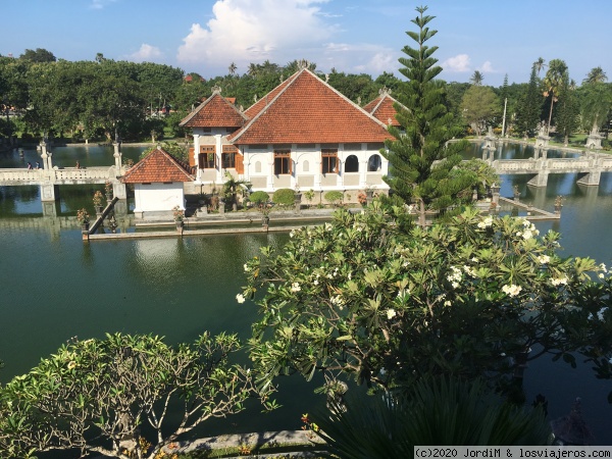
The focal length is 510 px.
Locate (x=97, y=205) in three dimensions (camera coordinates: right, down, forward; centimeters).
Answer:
(-841, -97, 2066)

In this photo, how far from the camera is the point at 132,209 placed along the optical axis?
22.8m

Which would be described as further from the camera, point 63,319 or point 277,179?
point 277,179

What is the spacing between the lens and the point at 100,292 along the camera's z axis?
45.4ft

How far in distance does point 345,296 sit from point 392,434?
302 cm

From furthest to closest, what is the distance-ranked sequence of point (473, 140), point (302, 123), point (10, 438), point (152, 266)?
point (473, 140)
point (302, 123)
point (152, 266)
point (10, 438)

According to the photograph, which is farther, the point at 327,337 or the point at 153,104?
the point at 153,104

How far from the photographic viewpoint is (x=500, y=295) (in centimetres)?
653

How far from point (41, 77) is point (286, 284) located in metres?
49.0

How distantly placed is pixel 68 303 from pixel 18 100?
127 ft

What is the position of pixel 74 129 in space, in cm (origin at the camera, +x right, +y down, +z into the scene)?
(-2131, -927, 4725)

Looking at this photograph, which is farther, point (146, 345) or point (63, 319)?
point (63, 319)

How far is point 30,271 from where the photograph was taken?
1525 centimetres

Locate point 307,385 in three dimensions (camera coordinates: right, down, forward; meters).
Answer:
(0.03, 2.96, 9.74)

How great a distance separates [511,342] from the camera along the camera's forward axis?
6.20m

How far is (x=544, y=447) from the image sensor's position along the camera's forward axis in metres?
3.76

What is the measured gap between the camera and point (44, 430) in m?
6.62

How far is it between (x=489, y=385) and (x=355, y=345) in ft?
5.97

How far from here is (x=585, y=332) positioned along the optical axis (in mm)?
6254

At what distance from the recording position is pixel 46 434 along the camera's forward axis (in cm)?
620

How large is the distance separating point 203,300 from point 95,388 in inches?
270

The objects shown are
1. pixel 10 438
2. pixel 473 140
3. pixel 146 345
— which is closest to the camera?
pixel 10 438

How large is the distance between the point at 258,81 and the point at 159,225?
3741cm
